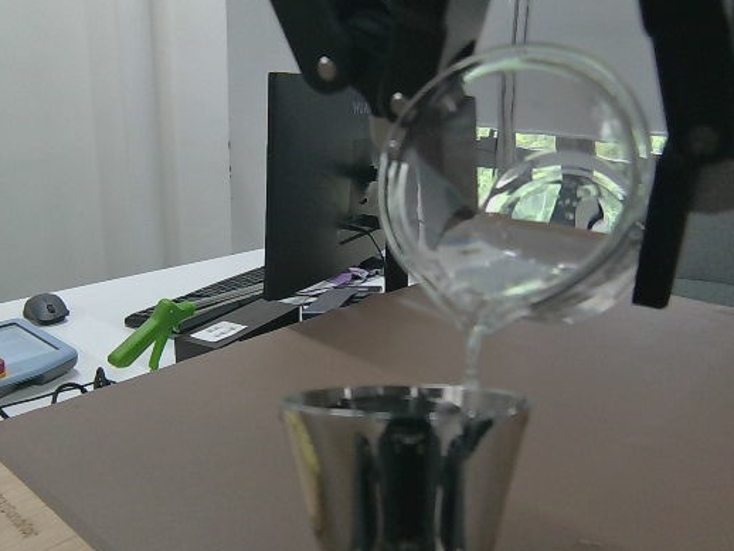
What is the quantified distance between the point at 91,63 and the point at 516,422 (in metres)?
2.862

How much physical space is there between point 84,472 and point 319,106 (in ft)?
1.981

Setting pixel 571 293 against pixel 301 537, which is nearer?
pixel 571 293

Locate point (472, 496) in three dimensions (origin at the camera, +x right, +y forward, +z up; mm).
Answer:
(19, 120, -40)

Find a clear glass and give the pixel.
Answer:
(516,189)

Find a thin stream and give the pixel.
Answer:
(472,356)

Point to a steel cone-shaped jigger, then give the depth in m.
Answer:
(405, 497), 0.119 m

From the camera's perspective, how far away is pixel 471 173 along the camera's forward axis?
137mm

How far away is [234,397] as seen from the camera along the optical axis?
0.714 metres

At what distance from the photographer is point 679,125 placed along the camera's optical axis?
143 millimetres

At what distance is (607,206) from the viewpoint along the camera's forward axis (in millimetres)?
167

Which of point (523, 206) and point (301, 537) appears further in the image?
point (301, 537)

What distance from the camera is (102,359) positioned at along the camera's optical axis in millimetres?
1048

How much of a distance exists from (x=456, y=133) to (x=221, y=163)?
2.347m

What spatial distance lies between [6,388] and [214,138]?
5.351 ft

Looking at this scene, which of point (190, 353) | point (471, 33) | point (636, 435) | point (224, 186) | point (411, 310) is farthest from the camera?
point (224, 186)

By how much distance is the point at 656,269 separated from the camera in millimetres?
161

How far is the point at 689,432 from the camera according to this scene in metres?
0.679

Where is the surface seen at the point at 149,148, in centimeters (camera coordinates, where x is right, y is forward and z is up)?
(-84.9, 256.1, 49.8)

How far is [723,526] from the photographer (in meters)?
0.531
